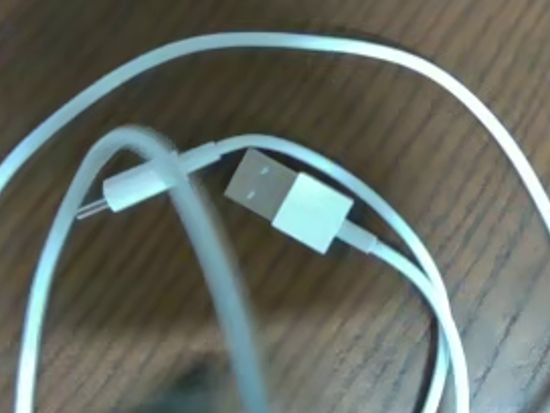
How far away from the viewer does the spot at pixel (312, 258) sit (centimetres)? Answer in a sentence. Judging by eye, the spot at pixel (312, 258) is 14.9 centimeters from the camera.
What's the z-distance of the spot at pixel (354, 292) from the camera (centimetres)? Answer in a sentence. Looking through the camera, the spot at pixel (354, 292) is about 14.9 centimeters away.
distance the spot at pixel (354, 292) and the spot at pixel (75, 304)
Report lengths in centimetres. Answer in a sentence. Measured point to point, the spot at pixel (354, 292) and the spot at pixel (75, 304) are 6.1 centimeters apart.
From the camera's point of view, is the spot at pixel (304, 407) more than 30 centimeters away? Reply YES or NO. NO
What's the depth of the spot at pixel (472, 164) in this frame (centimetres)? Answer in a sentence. Judging by eye, the spot at pixel (472, 164) is 14.8 centimeters from the camera.
